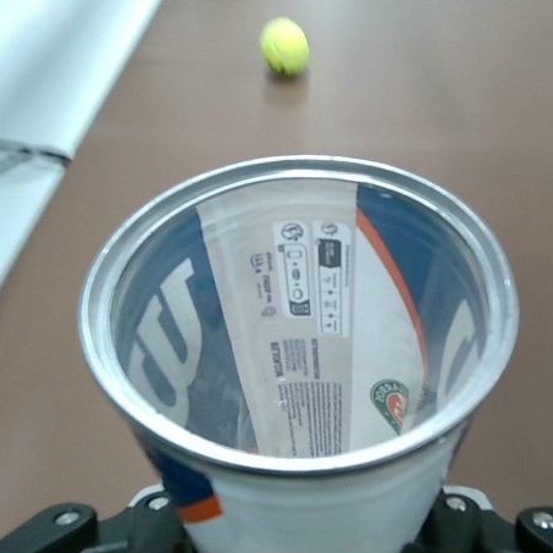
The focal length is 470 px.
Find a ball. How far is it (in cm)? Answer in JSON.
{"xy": [285, 45], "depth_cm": 64.7}
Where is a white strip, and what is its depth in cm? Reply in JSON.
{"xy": [27, 99], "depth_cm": 63.6}
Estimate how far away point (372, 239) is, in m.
0.14
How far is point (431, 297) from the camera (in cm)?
13.8
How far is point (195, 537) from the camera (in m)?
0.10
